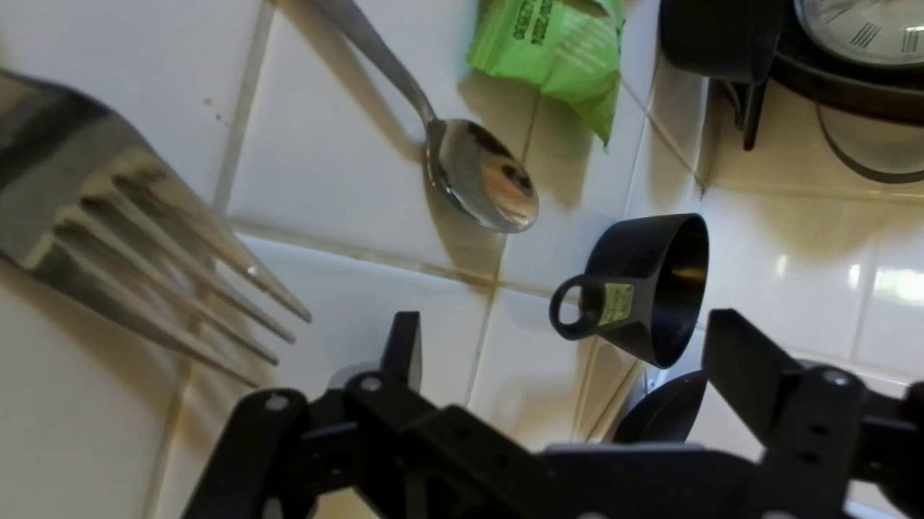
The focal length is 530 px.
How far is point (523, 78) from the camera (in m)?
0.170
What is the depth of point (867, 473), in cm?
11.3
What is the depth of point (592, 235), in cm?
26.5
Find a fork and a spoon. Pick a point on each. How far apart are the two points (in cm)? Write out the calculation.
Fork: at (108, 230), depth ≈ 9.3 cm
Spoon: at (484, 176), depth ≈ 16.4 cm
Difference in the image plane ≈ 7.2 cm
Depth difference = 16.4 - 9.3 = 7.1 cm
Straight-line distance = √(difference in the image plane² + depth difference²) = √(7.2² + 7.1²) = 10.1 cm
